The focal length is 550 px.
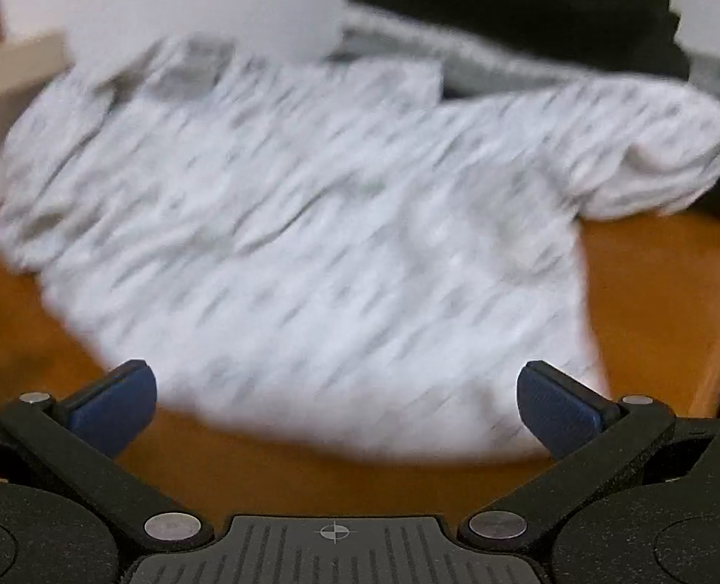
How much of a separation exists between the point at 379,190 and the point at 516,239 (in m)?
0.080

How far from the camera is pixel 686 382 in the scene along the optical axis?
0.212 metres

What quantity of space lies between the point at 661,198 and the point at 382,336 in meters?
0.214

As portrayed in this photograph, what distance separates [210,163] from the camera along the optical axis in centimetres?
29.3

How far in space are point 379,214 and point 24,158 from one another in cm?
21.7

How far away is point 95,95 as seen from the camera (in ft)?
0.962

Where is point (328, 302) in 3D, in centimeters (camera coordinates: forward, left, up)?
(23.6, 1.3, -0.5)

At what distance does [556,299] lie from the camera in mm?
233

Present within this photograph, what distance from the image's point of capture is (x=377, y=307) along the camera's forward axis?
235 millimetres

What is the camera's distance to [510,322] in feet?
0.741

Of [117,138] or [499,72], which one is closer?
[117,138]

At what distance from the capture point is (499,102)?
0.364 m

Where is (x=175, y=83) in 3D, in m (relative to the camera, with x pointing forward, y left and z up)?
(0.350, 0.128, 0.143)

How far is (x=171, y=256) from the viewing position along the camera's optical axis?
0.783 feet

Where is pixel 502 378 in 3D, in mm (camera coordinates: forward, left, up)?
(204, -54, -33)

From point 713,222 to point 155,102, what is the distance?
36.9 cm

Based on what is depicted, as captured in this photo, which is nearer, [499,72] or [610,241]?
[610,241]

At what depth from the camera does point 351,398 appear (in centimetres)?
20.3

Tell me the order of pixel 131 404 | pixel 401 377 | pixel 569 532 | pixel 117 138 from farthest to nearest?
pixel 117 138, pixel 401 377, pixel 131 404, pixel 569 532

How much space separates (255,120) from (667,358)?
26.0 centimetres

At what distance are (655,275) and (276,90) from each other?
11.13 inches

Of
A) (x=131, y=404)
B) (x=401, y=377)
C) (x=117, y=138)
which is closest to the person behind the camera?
(x=131, y=404)
